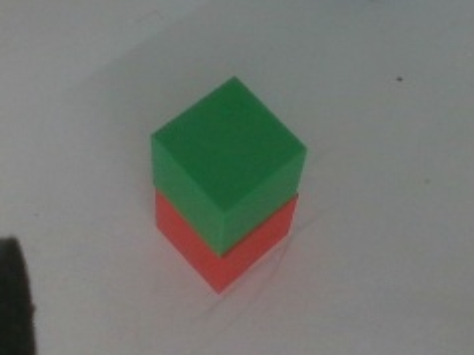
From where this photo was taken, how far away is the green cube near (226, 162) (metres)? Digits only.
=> 0.398
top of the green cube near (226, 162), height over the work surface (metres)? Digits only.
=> 0.111
